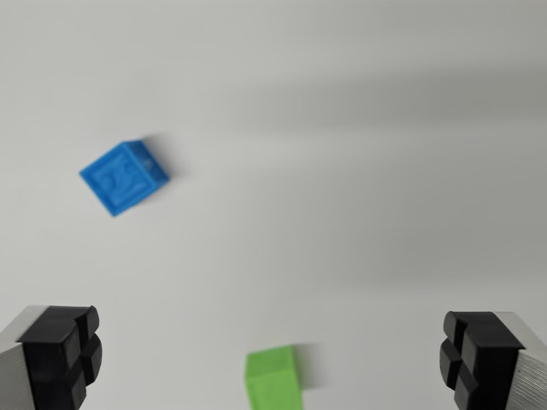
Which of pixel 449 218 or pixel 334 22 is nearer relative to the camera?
pixel 334 22

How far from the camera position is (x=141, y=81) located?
450 millimetres

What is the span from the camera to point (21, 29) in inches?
17.31

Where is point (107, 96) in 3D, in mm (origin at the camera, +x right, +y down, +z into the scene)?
(-180, -114, 452)

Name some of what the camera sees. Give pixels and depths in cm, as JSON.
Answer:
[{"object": "blue cube", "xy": [125, 176], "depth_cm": 41.9}, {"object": "plain white tabletop", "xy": [342, 171], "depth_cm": 46.5}, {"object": "green cube", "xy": [274, 380], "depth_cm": 45.1}]

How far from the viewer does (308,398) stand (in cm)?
50.8

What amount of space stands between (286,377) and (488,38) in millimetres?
404

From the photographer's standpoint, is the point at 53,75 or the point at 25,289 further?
the point at 25,289

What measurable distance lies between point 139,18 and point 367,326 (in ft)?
1.342

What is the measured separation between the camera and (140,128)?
0.458 meters

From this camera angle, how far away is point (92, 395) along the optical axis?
0.506m

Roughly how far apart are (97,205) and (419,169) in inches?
13.71

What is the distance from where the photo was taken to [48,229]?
0.474 meters

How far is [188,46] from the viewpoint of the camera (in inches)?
17.48

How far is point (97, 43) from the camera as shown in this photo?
442 millimetres

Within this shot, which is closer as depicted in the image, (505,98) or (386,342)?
(505,98)

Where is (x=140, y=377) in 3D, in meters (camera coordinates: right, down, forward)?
(-0.161, 0.197, 0.502)

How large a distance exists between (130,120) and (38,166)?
0.111 meters
